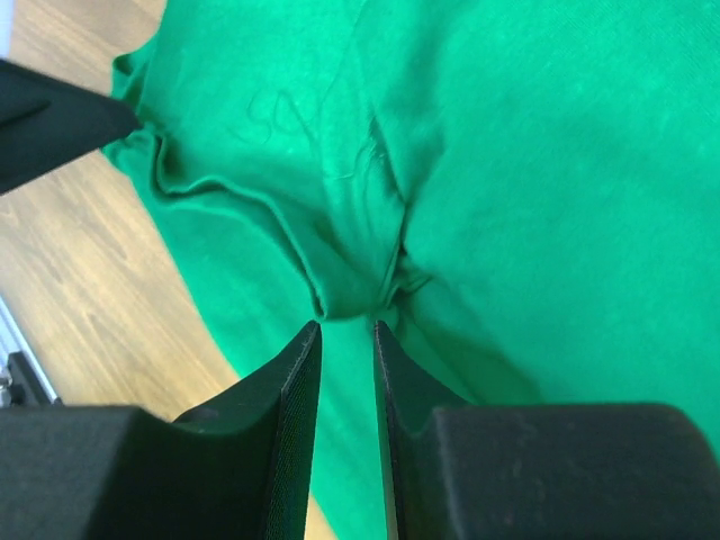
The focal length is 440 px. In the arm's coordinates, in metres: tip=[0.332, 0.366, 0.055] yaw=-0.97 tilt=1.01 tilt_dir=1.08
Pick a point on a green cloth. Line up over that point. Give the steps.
Green cloth: pixel (486, 174)
Where the gripper would land: (385, 322)
Error right in the picture ≈ 0.041 m
Error up in the picture ≈ 0.051 m
Picture right, in the arm's axes = (cos(yaw), sin(yaw)) = (cos(-0.97), sin(-0.97)) = (0.565, -0.825)
Picture up, in the arm's axes = (-sin(yaw), cos(yaw)) = (0.825, 0.565)
Move = error right * picture right + error up * picture up = 0.041 * (0.565, -0.825) + 0.051 * (0.825, 0.565) = (0.065, -0.005) m
New position = tip + move = (0.332, 0.366) + (0.065, -0.005) = (0.397, 0.361) m
Distance to move = sqrt(0.065^2 + (-0.005)^2) = 0.065 m
Lined up before the move (within 0.02 m)? 0.065 >= 0.02, so no
